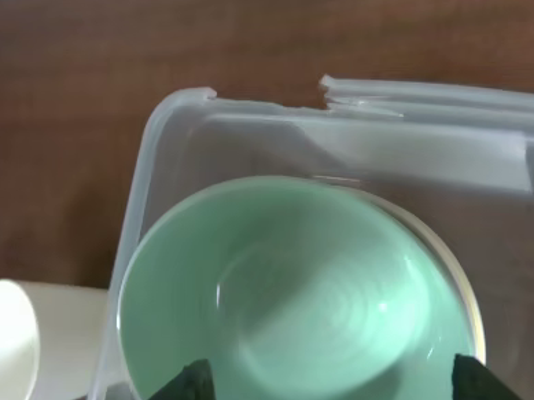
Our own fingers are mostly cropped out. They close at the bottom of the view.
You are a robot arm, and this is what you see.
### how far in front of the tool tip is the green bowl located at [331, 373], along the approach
5.7 centimetres

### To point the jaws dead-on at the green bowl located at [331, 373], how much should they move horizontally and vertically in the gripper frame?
Right by 0.3 centimetres; down by 5.1 centimetres

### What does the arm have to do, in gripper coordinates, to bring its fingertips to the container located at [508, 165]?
Right by 6.3 centimetres; up by 2.5 centimetres; forward by 7.3 centimetres

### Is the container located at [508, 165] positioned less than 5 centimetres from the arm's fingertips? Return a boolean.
False

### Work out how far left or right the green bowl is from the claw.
Right by 0.3 centimetres

